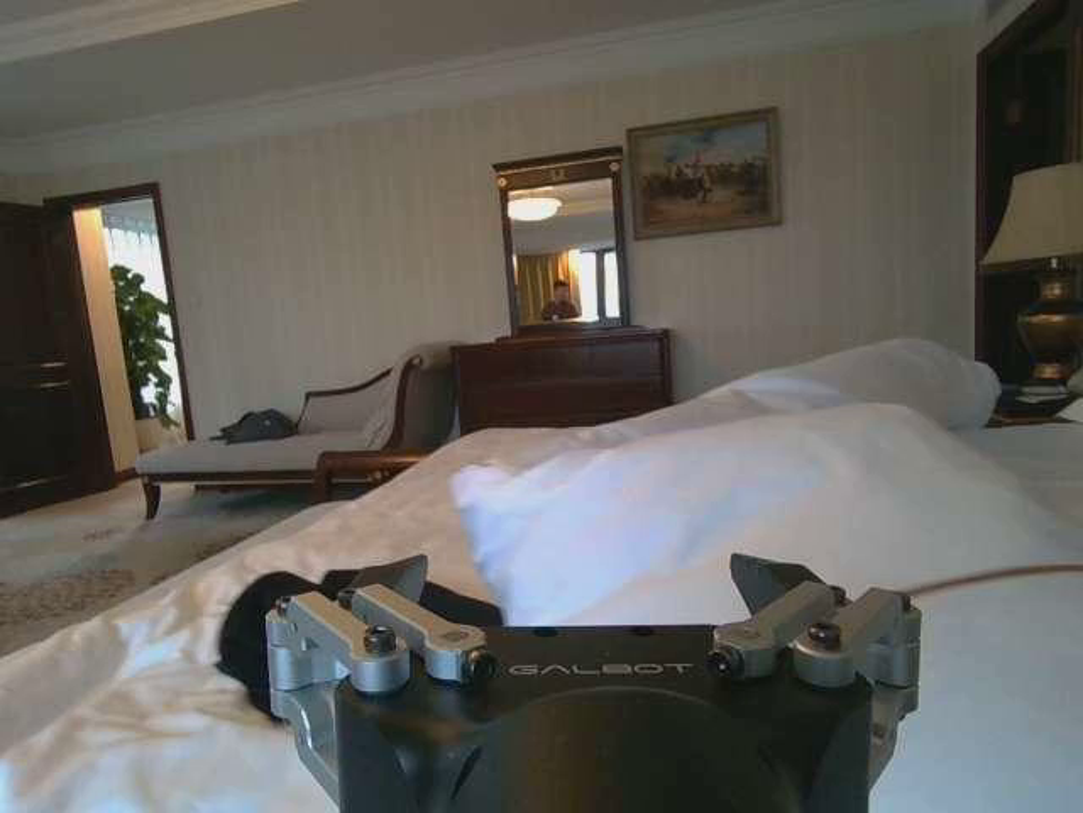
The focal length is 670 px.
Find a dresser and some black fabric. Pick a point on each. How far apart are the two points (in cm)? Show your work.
Dresser: at (584, 376), depth ≈ 331.1 cm
Black fabric: at (264, 424), depth ≈ 390.0 cm
Difference across the image ≈ 185.3 cm
Depth difference = 390.0 - 331.1 = 58.9 cm
Distance = sqrt(difference across the image^2 + depth difference^2) = sqrt(185.3^2 + 58.9^2) = 194.4 cm
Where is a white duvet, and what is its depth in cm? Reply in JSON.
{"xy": [122, 718], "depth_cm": 54.6}
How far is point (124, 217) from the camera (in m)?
4.438
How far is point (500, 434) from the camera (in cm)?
193.7
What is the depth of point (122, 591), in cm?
261.7
